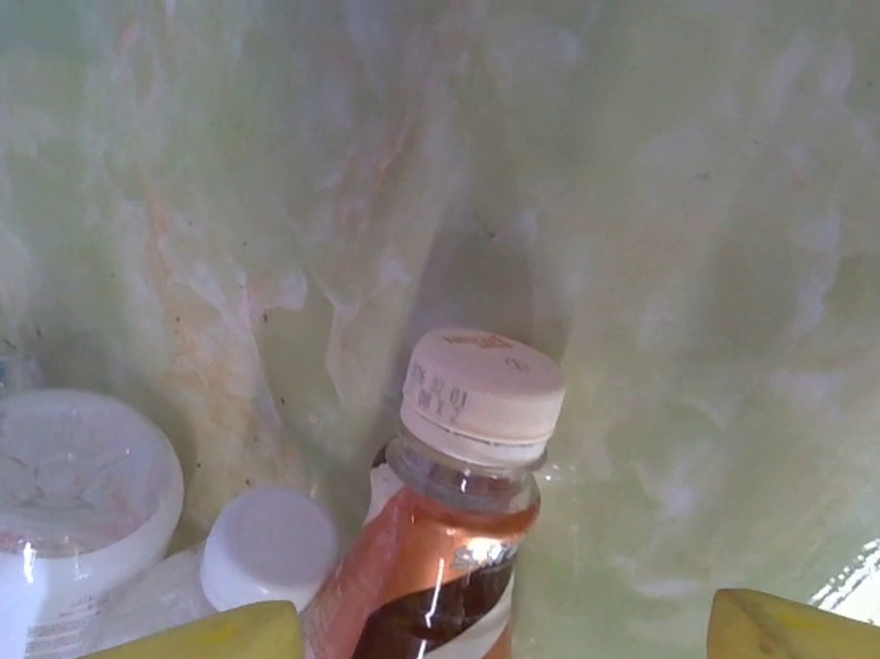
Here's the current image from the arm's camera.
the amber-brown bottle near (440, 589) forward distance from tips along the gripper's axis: 2.6 cm.
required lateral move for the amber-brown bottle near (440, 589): Left.
